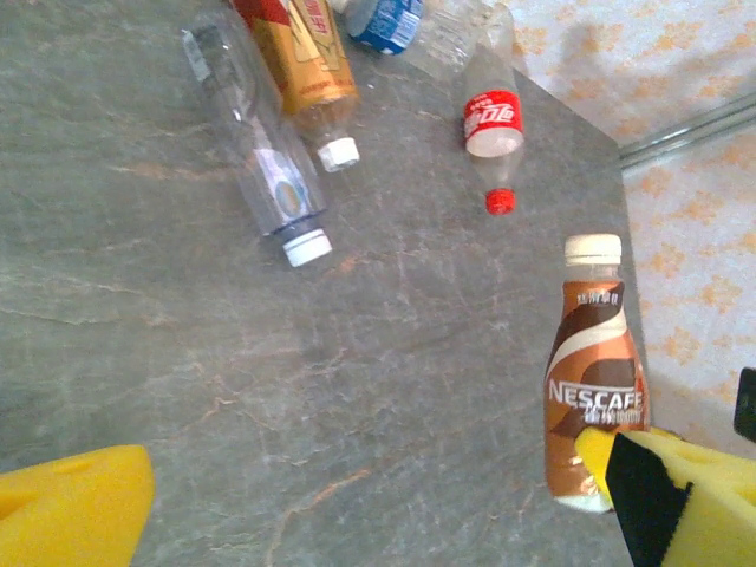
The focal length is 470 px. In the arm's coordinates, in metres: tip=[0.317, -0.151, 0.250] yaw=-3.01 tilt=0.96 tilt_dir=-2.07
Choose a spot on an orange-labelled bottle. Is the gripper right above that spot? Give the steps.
Orange-labelled bottle: pixel (310, 58)
Spot straight below the gripper: (124, 429)
Offset right in the picture ≈ 0.080 m
Offset up in the picture ≈ 0.258 m
Picture right, in the arm's axes = (cos(yaw), sin(yaw)) = (cos(-3.01), sin(-3.01)) = (-0.991, -0.131)
Picture up, in the arm's axes = (-sin(yaw), cos(yaw)) = (0.131, -0.991)
Move = offset right × picture right + offset up × picture up = 0.080 × (-0.991, -0.131) + 0.258 × (0.131, -0.991) = (-0.045, -0.266) m
Goal = tip + move = (0.317, -0.151) + (-0.045, -0.266) = (0.272, -0.417) m
Length of the move = √((-0.045)² + (-0.266)²) = 0.270 m
Lined up (within 0.02 m)? 0.270 ≥ 0.02, so no
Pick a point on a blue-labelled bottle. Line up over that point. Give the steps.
Blue-labelled bottle: pixel (385, 21)
Spot straight below the gripper: (124, 429)
Offset right in the picture ≈ 0.162 m
Offset up in the picture ≈ 0.350 m
Picture right, in the arm's axes = (cos(yaw), sin(yaw)) = (cos(-3.01), sin(-3.01)) = (-0.991, -0.131)
Picture up, in the arm's axes = (-sin(yaw), cos(yaw)) = (0.131, -0.991)
Move = offset right × picture right + offset up × picture up = 0.162 × (-0.991, -0.131) + 0.350 × (0.131, -0.991) = (-0.115, -0.368) m
Goal = tip + move = (0.317, -0.151) + (-0.115, -0.368) = (0.202, -0.519) m
Length of the move = √((-0.115)² + (-0.368)²) = 0.386 m
Lined up before moving (within 0.02 m)? 0.386 ≥ 0.02, so no
